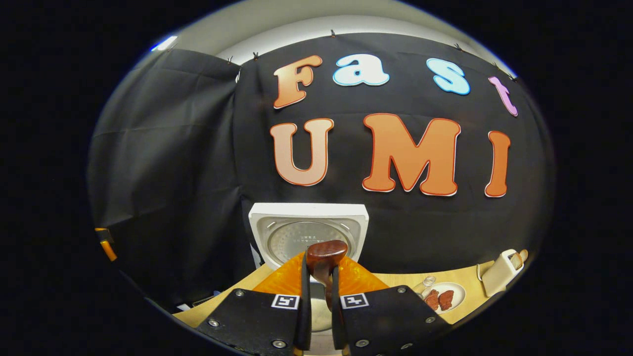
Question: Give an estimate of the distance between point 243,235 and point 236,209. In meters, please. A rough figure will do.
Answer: ~0.20 meters

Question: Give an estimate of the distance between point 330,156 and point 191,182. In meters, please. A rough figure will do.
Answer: ~0.67 meters

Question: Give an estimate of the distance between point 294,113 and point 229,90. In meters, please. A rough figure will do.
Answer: ~0.57 meters

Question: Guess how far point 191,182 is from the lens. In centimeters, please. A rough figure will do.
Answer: ~59 centimeters

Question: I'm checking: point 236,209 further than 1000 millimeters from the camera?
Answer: no

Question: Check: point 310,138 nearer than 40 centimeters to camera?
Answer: no

